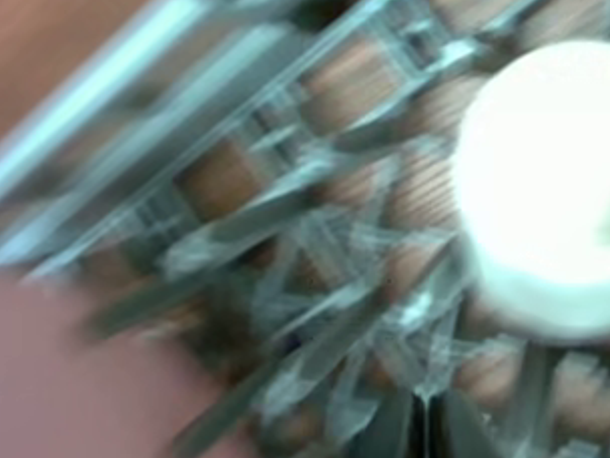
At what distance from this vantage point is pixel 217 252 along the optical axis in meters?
0.216

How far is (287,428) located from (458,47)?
0.615 ft

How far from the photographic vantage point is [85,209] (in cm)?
28.9

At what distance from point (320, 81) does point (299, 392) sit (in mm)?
136

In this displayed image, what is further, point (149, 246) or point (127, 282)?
point (127, 282)

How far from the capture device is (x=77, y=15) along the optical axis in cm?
33.0

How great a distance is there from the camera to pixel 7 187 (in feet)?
0.756

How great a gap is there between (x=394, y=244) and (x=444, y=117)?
0.057 meters

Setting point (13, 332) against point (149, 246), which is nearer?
point (13, 332)

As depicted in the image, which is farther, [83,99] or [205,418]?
[205,418]

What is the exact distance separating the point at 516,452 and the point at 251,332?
0.132 m

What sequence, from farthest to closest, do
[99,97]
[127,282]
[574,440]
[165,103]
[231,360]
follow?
1. [127,282]
2. [231,360]
3. [574,440]
4. [165,103]
5. [99,97]

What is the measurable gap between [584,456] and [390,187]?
0.136 metres

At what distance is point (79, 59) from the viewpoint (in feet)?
1.098

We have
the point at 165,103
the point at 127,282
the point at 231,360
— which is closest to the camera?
the point at 165,103

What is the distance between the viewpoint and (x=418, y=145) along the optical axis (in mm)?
264

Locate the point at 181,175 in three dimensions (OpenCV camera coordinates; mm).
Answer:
(-56, -25, 316)

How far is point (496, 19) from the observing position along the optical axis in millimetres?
229

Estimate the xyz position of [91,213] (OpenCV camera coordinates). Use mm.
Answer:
(-89, -7, 297)

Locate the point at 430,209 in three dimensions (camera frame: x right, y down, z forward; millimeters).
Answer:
(53, -8, 271)

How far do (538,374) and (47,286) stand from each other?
0.575 feet

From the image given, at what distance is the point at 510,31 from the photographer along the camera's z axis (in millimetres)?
238

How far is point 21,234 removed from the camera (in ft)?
0.927
